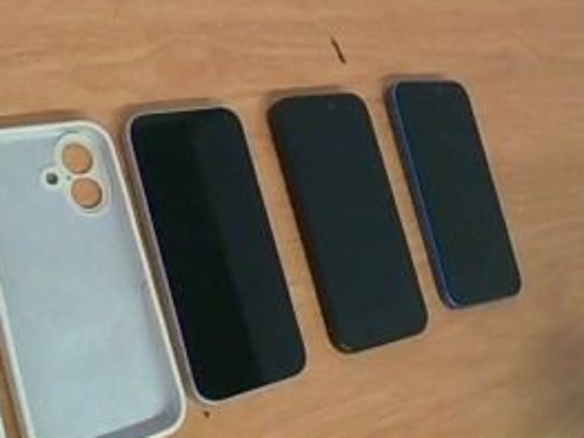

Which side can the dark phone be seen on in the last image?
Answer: Right.
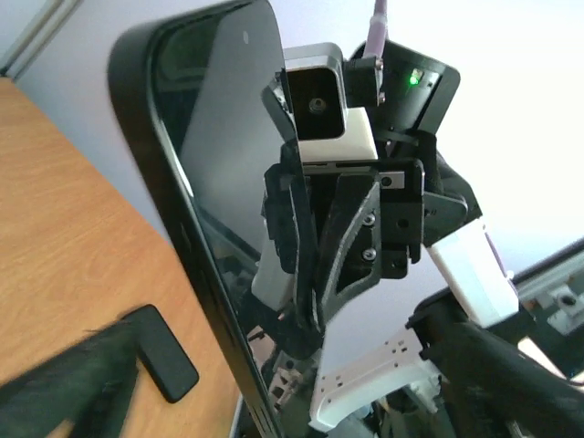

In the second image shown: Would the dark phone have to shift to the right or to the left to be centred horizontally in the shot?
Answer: Right.
